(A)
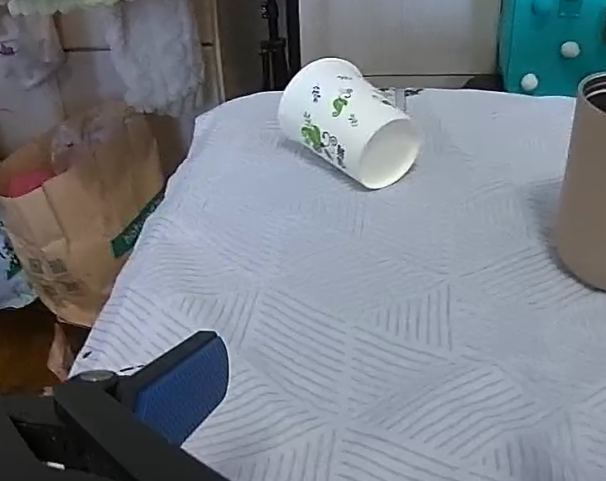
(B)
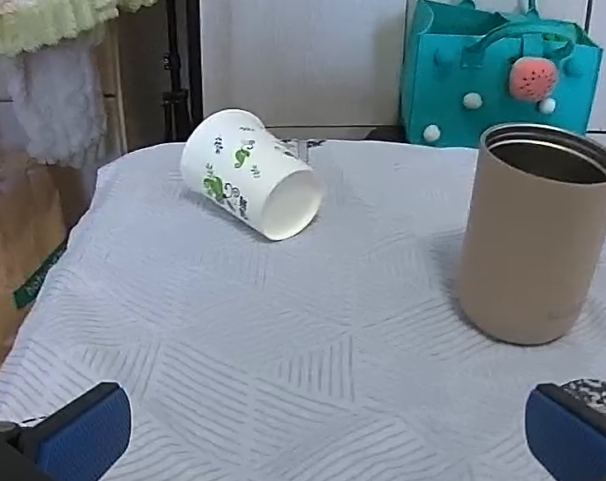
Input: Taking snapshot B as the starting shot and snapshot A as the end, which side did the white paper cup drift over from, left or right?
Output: left
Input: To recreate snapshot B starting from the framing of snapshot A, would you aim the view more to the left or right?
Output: right
